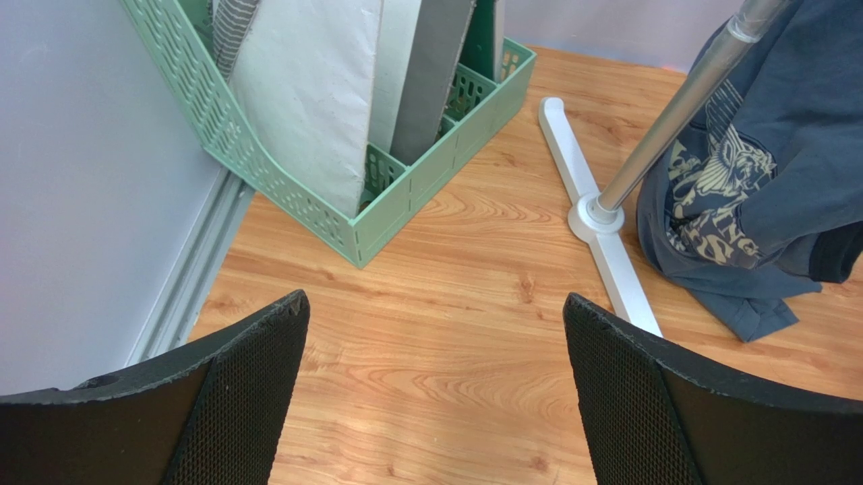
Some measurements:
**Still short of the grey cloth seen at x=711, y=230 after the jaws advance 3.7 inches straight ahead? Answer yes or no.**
Yes.

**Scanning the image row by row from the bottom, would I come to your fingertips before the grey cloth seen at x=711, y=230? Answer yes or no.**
Yes.

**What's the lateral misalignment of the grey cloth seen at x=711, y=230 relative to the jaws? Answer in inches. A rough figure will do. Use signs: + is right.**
+9

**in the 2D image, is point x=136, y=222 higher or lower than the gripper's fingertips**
Higher.

